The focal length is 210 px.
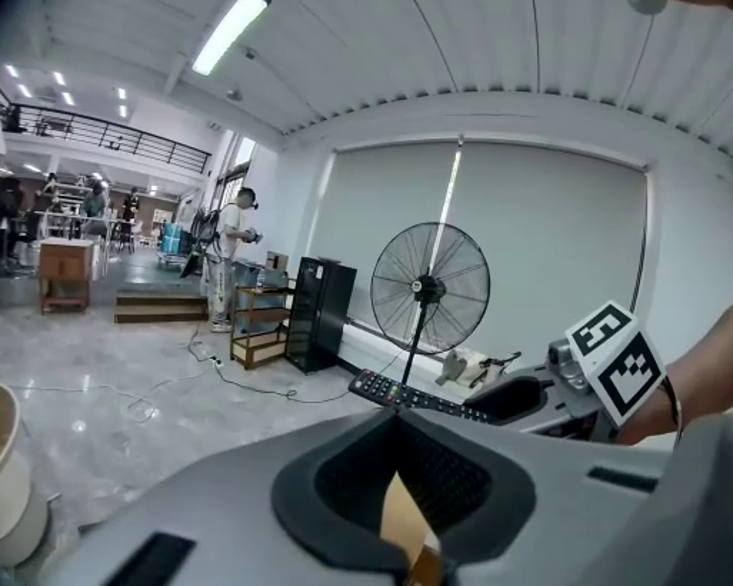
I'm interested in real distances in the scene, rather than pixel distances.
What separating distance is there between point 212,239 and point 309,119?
2.088 metres

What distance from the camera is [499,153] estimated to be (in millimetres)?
1593

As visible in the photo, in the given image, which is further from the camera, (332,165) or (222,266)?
(332,165)

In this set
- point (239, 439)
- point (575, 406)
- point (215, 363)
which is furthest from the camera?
point (215, 363)

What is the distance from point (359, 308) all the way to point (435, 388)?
1.180m

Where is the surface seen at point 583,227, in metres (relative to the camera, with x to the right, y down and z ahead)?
(1.701, -0.548, 1.185)

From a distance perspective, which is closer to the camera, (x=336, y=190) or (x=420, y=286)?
(x=420, y=286)

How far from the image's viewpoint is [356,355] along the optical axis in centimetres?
214.8

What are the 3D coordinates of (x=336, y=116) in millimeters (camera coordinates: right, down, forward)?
(-452, -2331, 2431)

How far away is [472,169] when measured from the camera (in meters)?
1.741

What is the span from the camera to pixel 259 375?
1732mm

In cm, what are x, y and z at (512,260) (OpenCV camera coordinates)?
(118.7, -27.8, 152.7)

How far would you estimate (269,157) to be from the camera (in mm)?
3498

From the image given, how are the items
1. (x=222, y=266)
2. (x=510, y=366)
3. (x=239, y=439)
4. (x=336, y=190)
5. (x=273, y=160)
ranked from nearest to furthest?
(x=239, y=439) < (x=510, y=366) < (x=222, y=266) < (x=336, y=190) < (x=273, y=160)

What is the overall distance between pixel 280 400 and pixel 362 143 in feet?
9.583

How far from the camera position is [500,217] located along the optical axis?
1.592 metres

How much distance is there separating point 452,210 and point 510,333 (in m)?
1.220

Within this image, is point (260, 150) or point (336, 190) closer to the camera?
point (336, 190)

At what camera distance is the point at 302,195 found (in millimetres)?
2839

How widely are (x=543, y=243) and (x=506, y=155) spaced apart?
36.00 inches

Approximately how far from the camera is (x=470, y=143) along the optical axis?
1751 millimetres

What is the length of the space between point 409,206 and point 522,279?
4.252ft

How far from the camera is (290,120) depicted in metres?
2.683
